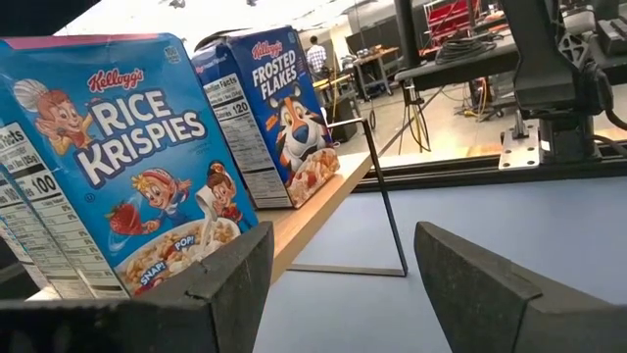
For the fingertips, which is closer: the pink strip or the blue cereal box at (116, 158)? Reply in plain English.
Relative to the fingertips, the closer of the pink strip and the blue cereal box at (116, 158) is the blue cereal box.
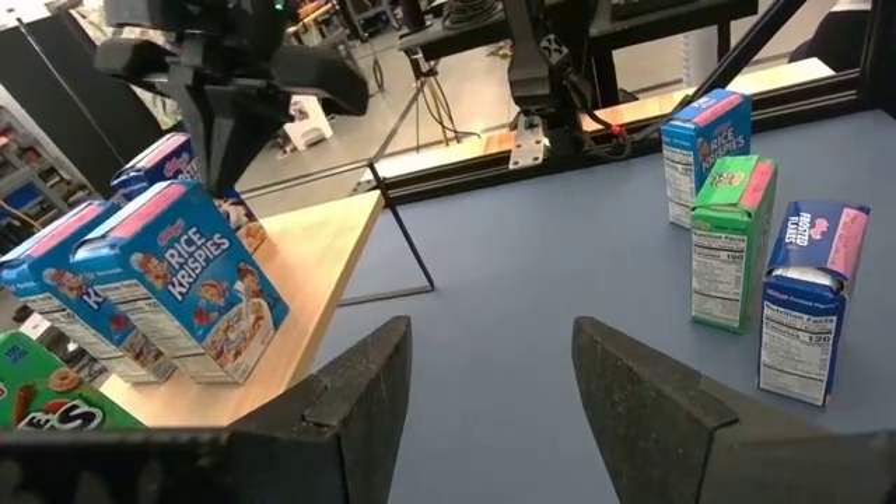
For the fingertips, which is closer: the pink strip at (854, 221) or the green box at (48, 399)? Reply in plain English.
Relative to the fingertips, the closer of the pink strip at (854, 221) and the green box at (48, 399) is the green box.
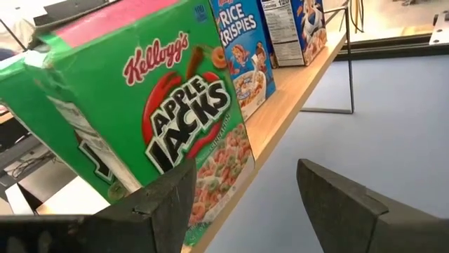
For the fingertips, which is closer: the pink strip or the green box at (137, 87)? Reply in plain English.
Relative to the fingertips, the closer of the pink strip and the green box at (137, 87) is the green box.
